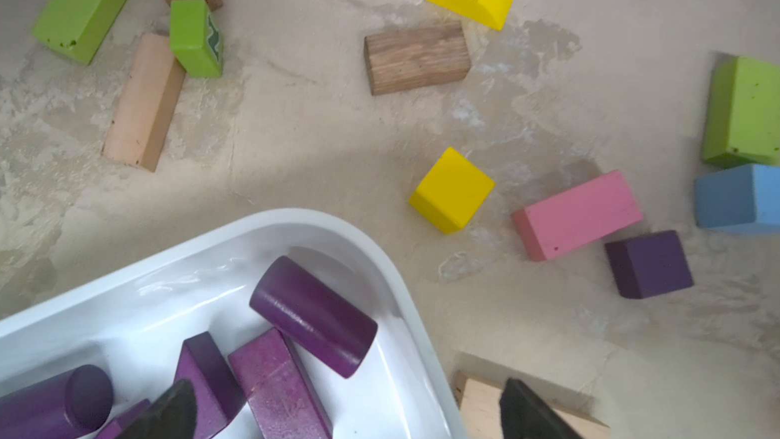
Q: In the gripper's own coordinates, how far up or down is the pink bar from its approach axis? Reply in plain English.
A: Seen from the wrist camera, the pink bar sits off the gripper axis vertically, at 0.3 cm up.
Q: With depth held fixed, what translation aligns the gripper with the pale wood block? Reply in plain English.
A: Lining up the fingers on the pale wood block means moving them 6.6 cm right and 7.2 cm down.
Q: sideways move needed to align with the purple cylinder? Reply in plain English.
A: Laterally, the purple cylinder lies away from the gripper tips by 1.9 cm left.
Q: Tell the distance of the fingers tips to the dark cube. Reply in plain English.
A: The dark cube sits 18.8 cm from the gripper's fingertips.
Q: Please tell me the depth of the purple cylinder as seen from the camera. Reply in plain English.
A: The range from the camera to the purple cylinder is 16.6 cm.
